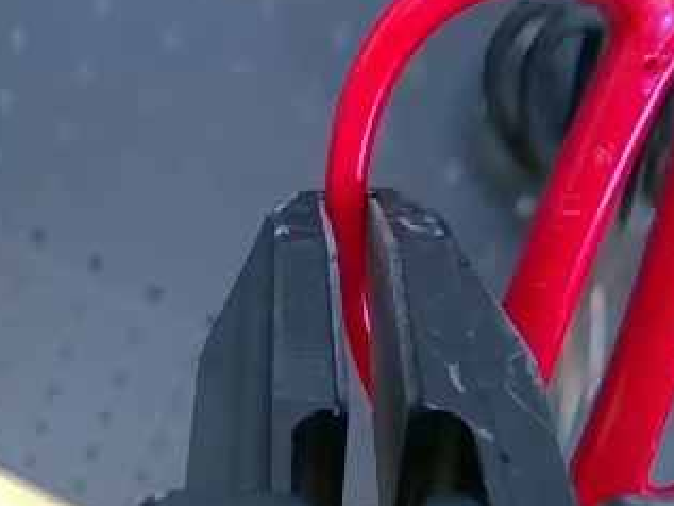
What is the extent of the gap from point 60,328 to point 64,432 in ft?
0.183

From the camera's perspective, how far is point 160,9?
249mm

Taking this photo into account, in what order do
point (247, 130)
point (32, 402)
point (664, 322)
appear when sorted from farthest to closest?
point (32, 402), point (247, 130), point (664, 322)

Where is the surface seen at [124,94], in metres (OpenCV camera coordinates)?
(-0.070, -0.052, 0.267)

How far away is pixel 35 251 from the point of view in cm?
30.9

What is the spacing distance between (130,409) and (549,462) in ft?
0.946

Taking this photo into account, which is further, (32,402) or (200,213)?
(32,402)

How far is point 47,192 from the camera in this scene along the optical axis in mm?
294

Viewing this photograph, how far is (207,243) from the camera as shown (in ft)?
0.955

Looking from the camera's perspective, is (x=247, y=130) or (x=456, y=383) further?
(x=247, y=130)

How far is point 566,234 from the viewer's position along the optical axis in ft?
0.370

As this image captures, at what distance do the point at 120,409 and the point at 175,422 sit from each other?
23 mm

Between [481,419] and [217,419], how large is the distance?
2.4 cm

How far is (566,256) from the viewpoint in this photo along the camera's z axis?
11.3 cm

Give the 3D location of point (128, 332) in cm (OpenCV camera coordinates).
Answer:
(-8.0, 3.0, 32.0)

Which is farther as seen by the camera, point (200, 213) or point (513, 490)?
point (200, 213)

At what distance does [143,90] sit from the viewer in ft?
0.870

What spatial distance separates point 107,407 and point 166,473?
3.9 cm

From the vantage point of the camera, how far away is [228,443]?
0.250 ft

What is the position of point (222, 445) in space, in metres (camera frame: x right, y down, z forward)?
(-0.010, 0.017, 0.076)

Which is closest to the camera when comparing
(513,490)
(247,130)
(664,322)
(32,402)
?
(513,490)

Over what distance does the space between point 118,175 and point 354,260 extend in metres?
0.182

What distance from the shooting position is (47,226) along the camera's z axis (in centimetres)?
30.2
